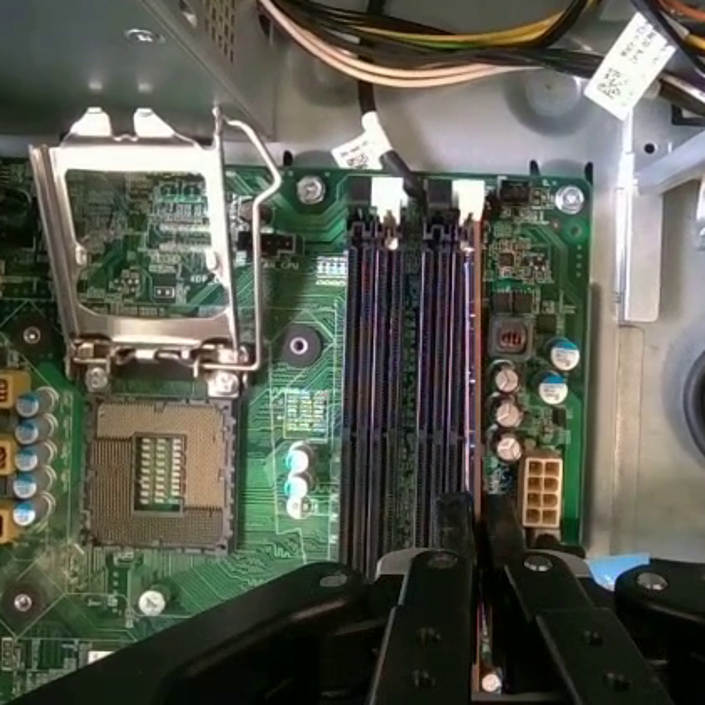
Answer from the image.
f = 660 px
Q: For the green motherboard at (295,288) to reach the location of the open processor socket at (151,471), what distances along the camera's left/right, up/down and forward/back are needed? I need it in m.
A: 0.040 m to the left; 0.051 m down; 0.001 m back.
Q: Which vertical direction in the image is the green motherboard at (295,288) from the ram? Answer up or down.
A: Up.
Q: If we moved the ram instead of the camera, which way sideways would it need to go to be horizontally centred in the photo?
A: Left.
Q: is the open processor socket less than 0.02 m across
A: No.
